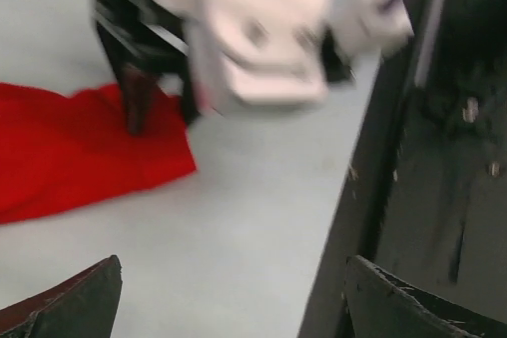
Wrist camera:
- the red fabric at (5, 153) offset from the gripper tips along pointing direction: 4.3 in
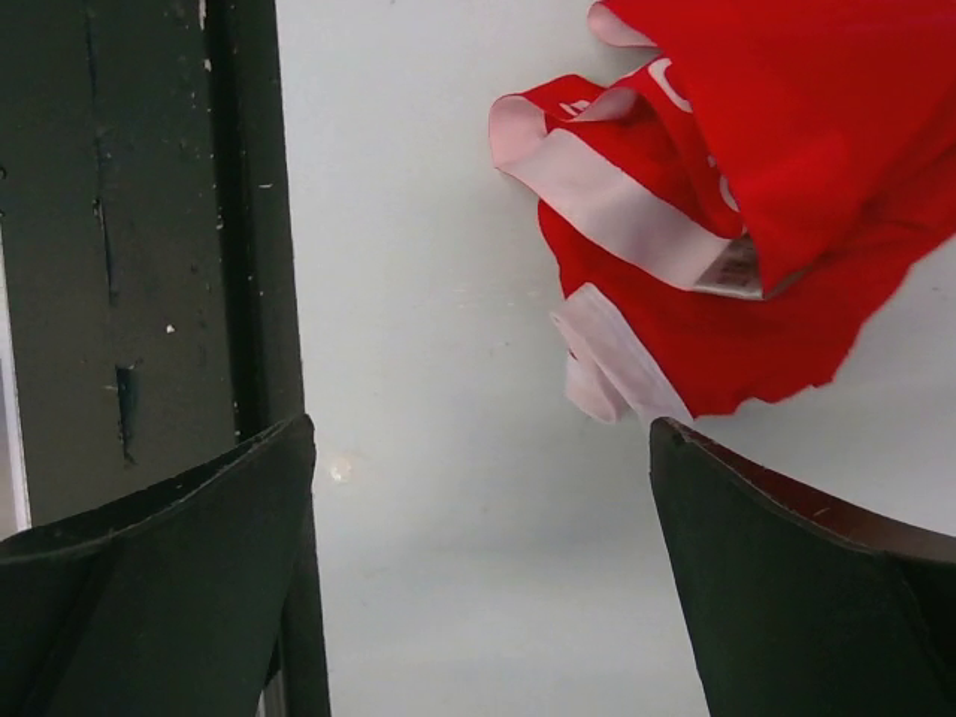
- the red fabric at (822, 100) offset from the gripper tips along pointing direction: 3.9 in
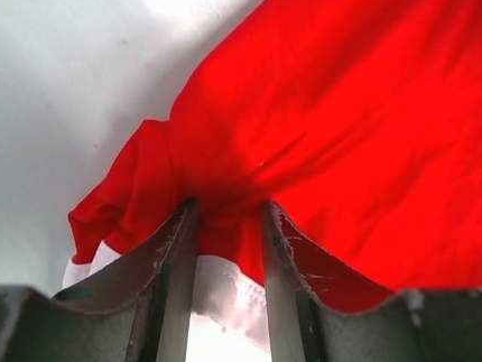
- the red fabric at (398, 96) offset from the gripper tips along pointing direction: 1.8 in
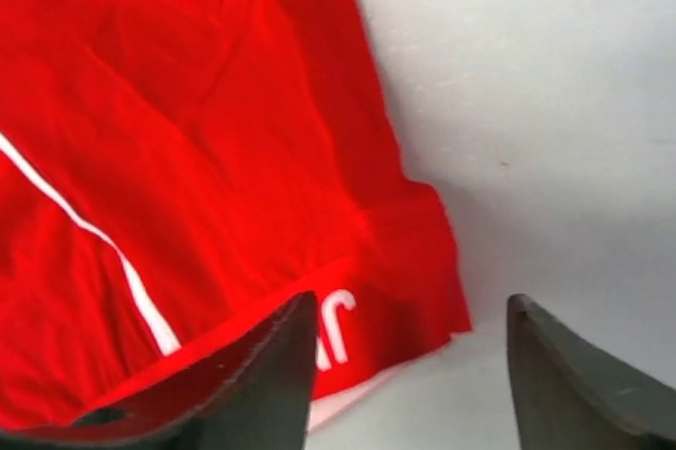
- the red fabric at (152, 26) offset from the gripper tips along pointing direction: 2.9 in
